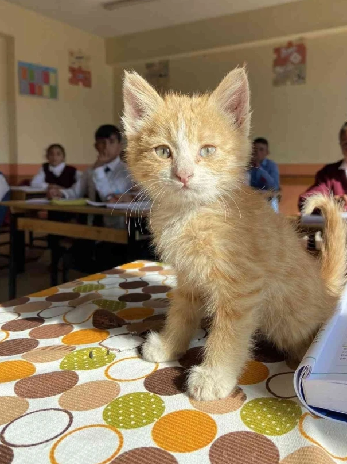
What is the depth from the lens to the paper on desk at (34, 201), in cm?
228.7
